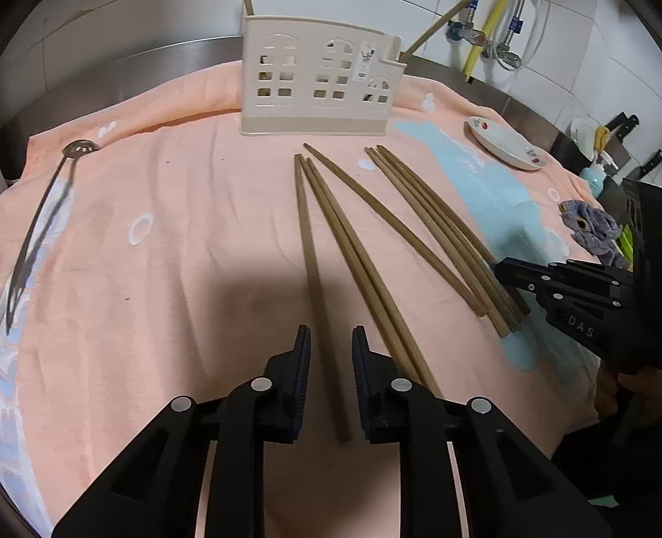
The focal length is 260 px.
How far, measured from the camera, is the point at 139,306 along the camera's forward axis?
124mm

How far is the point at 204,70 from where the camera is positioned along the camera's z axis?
24.4cm

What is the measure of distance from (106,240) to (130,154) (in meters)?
0.135

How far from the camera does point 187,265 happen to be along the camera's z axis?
14.8 centimetres

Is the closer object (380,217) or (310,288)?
(310,288)

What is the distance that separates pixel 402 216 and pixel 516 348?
141mm

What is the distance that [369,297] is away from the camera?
15.7 cm

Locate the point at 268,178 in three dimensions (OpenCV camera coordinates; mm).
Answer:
(-54, -78, 213)

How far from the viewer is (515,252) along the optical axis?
0.712ft

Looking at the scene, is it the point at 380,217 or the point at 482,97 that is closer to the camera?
the point at 380,217

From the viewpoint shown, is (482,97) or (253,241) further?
(482,97)

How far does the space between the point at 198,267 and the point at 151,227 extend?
0.058 m

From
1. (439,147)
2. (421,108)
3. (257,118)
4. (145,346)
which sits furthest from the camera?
(421,108)

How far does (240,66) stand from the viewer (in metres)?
0.259

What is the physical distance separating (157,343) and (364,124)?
31.6 cm

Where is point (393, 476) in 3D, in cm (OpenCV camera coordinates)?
(3.0, 10.1, 9.6)

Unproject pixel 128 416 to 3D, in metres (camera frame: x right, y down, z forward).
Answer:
(-0.101, 0.074, 0.087)

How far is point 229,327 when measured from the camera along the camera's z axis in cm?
13.1

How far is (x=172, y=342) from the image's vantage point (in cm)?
11.7

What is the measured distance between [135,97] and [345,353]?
0.403m

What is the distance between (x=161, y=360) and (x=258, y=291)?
0.225 ft

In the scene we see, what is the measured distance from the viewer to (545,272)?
5.94 inches

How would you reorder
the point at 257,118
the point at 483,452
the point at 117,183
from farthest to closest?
the point at 257,118
the point at 117,183
the point at 483,452
